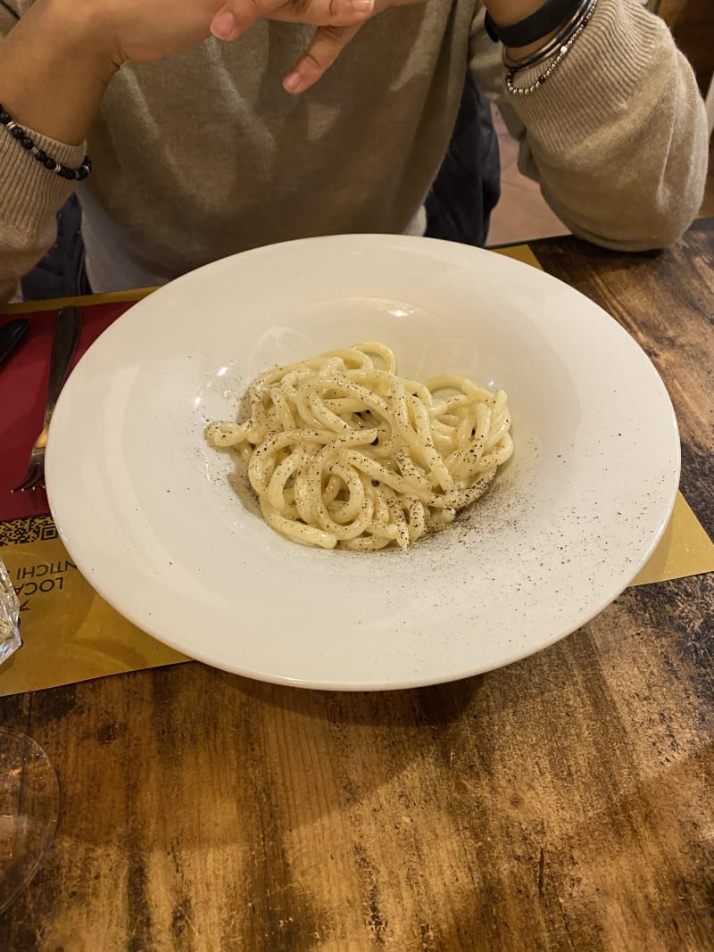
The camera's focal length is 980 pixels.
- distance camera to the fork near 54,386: 537 mm
